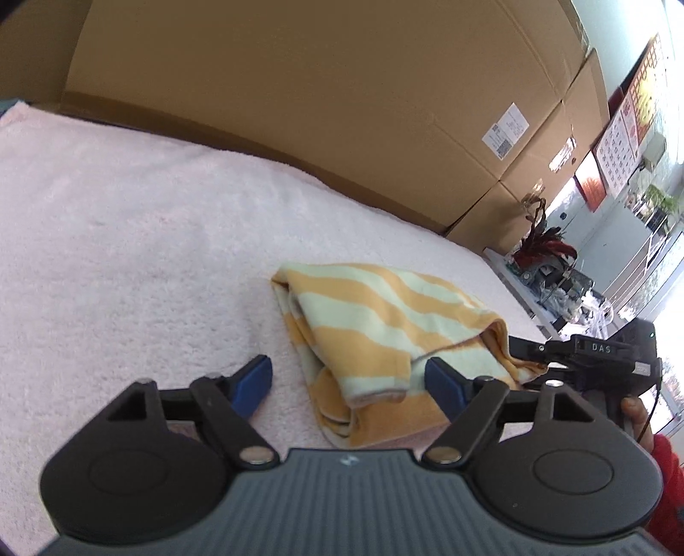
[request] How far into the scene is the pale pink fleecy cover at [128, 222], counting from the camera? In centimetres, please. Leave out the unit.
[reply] 17.2
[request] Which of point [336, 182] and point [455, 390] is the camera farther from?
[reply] point [336, 182]
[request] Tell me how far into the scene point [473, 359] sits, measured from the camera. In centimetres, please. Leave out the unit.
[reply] 18.7
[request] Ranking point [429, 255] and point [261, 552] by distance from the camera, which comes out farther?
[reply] point [429, 255]
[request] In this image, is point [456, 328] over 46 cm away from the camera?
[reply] nope
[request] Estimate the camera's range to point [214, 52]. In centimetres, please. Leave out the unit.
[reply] 24.3
